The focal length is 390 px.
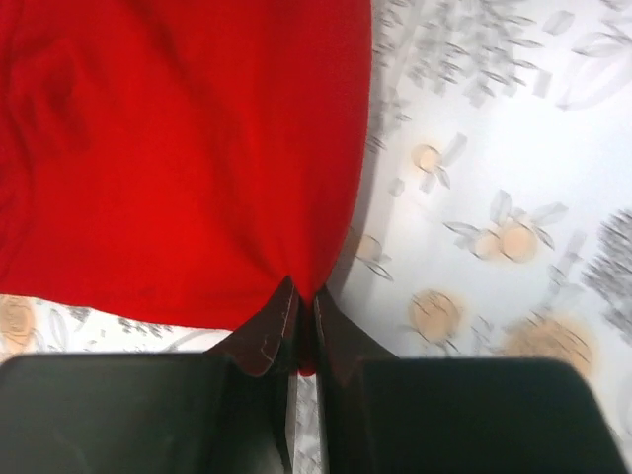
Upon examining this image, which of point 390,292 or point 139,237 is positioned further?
point 139,237

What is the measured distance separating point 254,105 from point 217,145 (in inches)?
0.89

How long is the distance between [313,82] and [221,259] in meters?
0.078

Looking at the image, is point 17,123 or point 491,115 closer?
point 491,115

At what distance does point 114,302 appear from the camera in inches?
7.09

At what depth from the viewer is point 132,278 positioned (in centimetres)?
17.5

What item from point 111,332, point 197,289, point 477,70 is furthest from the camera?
point 111,332

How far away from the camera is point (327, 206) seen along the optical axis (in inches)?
5.60

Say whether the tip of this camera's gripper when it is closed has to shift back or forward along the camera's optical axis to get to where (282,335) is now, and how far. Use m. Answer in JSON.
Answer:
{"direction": "back", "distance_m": 0.057}

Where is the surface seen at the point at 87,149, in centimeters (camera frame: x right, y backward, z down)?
(-10.1, -17.6, -4.2)

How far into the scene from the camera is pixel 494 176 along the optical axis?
5.19 inches

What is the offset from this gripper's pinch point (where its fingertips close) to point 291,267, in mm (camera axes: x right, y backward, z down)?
(-5, 5, -8)

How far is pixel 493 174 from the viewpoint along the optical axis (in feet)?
0.432

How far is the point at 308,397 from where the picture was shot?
6.31 inches

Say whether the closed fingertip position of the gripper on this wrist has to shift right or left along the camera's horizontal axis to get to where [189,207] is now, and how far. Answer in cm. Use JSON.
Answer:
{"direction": "left", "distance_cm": 4.9}

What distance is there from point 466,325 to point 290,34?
12.4cm

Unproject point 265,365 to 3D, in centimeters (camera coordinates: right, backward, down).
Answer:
(-0.8, -6.8, 2.2)

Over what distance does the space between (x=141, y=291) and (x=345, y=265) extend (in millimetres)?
94

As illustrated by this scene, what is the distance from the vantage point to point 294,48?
141mm

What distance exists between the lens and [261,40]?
14.6 centimetres

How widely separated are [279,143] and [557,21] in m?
0.099

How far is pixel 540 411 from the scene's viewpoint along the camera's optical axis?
30mm

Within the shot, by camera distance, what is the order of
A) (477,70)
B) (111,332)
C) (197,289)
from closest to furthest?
(477,70), (197,289), (111,332)

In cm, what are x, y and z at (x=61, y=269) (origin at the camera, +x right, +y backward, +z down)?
(-11.9, -18.5, 1.4)

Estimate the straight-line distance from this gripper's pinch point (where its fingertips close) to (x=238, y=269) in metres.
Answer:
0.029

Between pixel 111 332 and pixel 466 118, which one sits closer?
pixel 466 118

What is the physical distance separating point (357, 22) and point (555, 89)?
69mm
